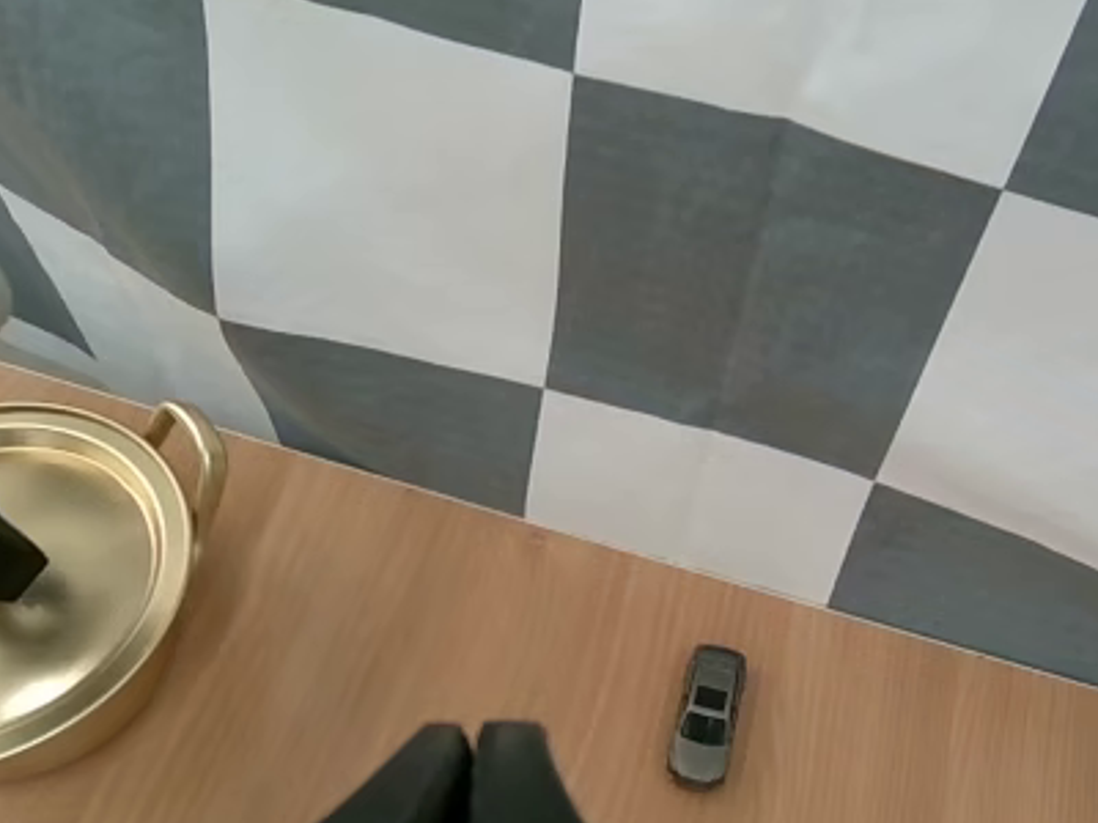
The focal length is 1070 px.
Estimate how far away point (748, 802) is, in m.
0.465
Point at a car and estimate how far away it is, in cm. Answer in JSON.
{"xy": [698, 753], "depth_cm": 45.9}
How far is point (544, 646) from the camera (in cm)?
50.0
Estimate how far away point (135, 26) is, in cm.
42.2
